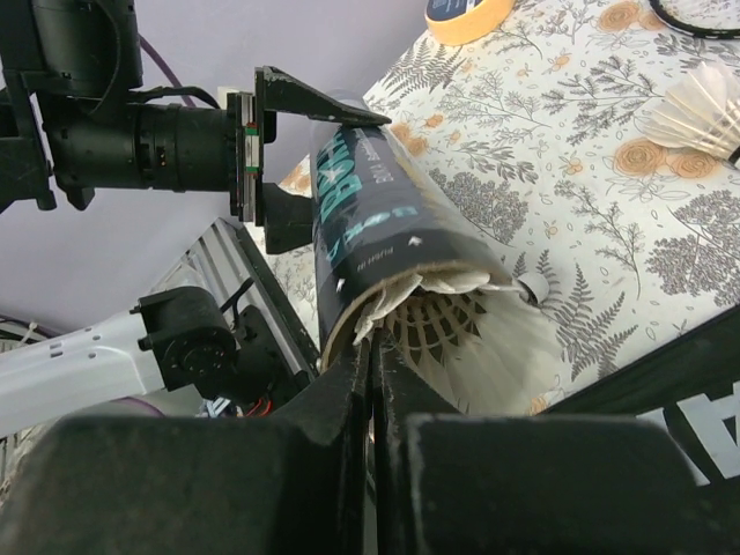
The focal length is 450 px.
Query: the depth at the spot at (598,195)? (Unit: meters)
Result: It's 0.384 meters away.
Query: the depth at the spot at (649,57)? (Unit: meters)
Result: It's 0.415 meters away.
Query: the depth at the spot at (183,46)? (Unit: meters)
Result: It's 0.547 meters away.
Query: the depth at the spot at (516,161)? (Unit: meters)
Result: It's 0.445 meters away.
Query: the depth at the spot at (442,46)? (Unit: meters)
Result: It's 0.589 meters away.
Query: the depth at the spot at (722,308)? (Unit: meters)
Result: It's 0.302 meters away.
